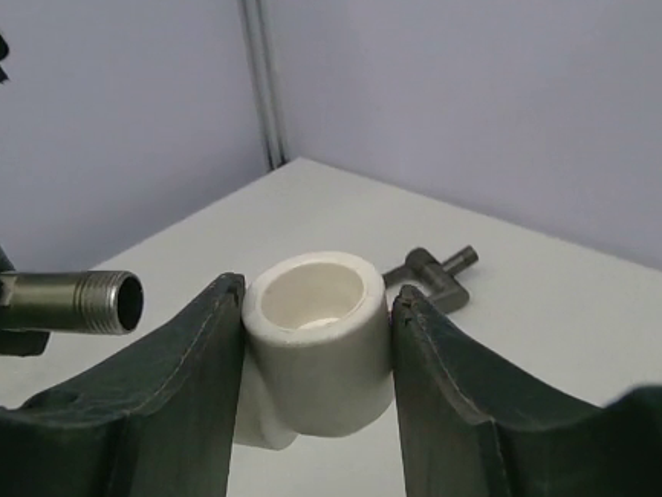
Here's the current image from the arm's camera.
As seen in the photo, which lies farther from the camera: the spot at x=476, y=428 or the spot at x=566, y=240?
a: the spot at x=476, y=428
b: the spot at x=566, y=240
b
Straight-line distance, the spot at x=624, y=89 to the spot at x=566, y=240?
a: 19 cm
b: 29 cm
a
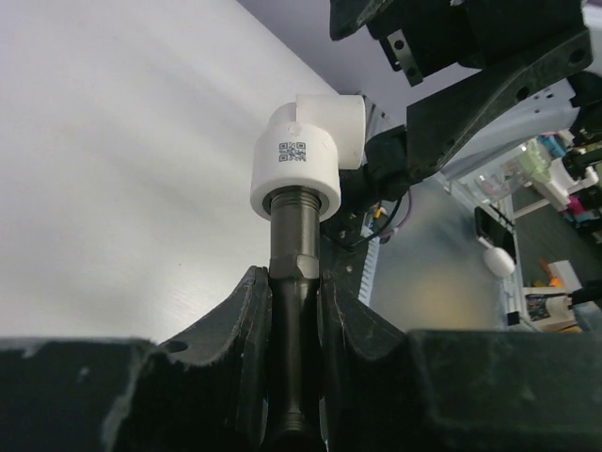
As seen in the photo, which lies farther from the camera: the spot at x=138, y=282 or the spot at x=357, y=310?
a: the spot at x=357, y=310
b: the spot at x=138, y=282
b
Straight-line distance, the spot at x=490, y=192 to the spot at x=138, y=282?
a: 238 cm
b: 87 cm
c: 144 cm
b
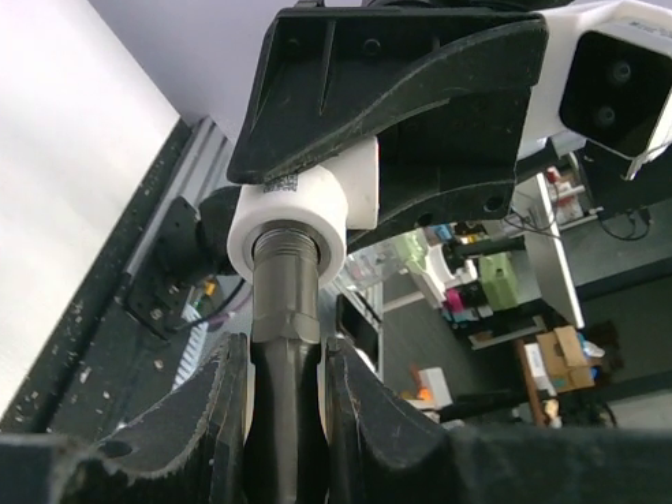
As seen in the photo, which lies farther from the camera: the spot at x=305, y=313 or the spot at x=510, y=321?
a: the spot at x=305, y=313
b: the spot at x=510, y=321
b
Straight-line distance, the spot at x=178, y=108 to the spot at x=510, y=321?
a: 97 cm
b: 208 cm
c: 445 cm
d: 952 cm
c
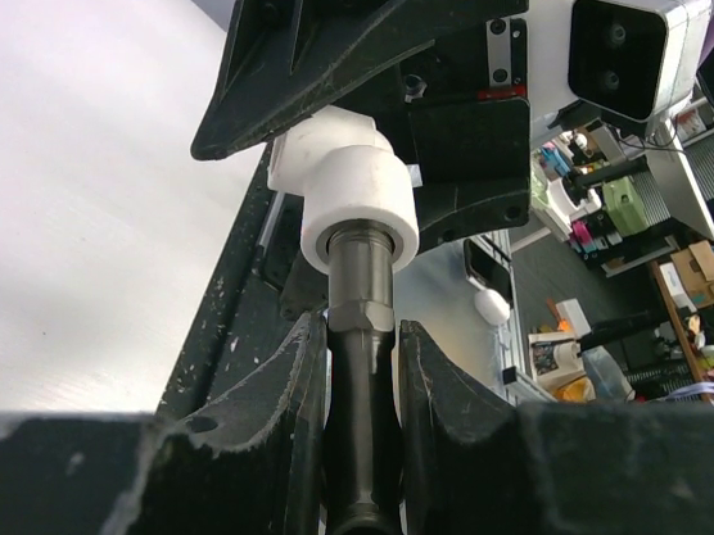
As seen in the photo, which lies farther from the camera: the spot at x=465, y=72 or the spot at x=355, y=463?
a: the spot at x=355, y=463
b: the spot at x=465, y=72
b
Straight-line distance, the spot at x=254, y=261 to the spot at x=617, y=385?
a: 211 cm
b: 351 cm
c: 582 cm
b
